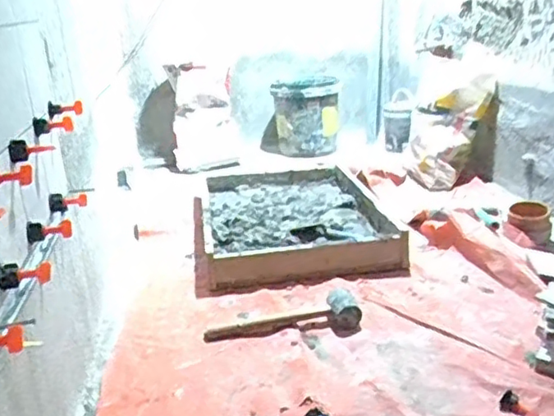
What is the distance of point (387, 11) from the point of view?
2.793 meters

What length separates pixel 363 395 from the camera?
1.125 meters

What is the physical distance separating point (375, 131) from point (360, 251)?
4.188ft

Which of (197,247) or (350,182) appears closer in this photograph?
(197,247)

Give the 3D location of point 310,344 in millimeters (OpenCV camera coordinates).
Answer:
(70, 286, 1308)

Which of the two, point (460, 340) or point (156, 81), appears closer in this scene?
point (460, 340)

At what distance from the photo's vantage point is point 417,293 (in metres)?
1.520

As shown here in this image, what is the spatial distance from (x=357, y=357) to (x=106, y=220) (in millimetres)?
1133

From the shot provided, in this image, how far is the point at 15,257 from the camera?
79.4 centimetres

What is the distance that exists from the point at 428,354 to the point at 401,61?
1.810 metres

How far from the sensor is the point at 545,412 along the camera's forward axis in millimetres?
1063

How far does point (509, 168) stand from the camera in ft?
6.742

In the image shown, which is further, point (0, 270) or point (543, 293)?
point (543, 293)

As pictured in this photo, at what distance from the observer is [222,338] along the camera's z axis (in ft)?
4.360

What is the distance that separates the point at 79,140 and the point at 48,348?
25.22 inches

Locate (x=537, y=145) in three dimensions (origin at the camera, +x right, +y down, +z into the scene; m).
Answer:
(0.780, -0.189, 1.901)

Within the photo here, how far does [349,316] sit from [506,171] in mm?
986

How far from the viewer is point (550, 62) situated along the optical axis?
5.774ft

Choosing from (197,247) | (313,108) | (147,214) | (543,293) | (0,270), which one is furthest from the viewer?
(313,108)

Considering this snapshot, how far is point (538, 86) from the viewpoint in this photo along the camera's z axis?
1843mm

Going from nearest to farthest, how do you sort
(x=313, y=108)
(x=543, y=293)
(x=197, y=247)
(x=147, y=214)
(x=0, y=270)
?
(x=0, y=270), (x=543, y=293), (x=197, y=247), (x=147, y=214), (x=313, y=108)

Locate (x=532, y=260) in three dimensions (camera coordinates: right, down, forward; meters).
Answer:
(0.611, 0.125, 1.516)

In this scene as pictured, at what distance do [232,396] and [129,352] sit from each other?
0.973ft
